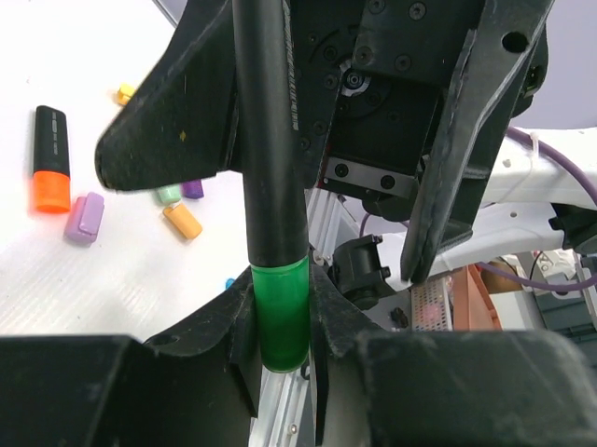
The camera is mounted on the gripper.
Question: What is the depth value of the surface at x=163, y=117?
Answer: Somewhere near 10.4 centimeters.

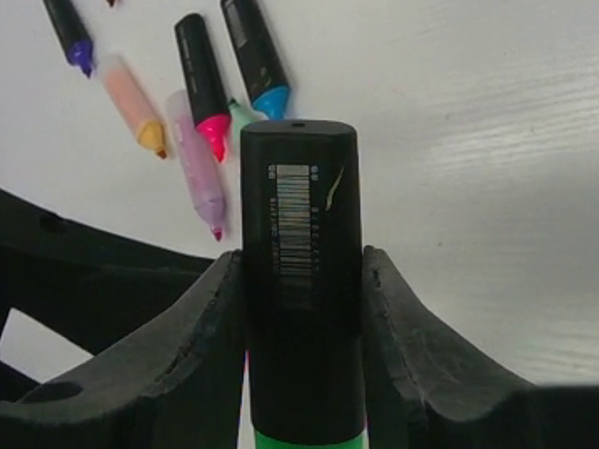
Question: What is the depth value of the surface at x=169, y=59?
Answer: Somewhere near 45.6 centimeters.

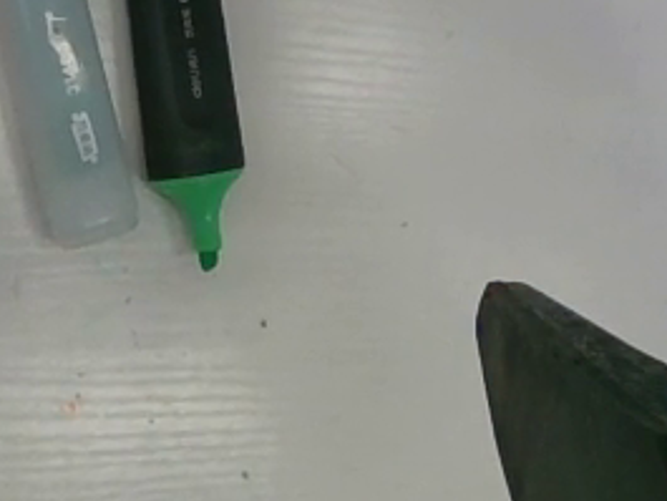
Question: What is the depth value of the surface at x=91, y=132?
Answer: Somewhere near 23.9 centimeters.

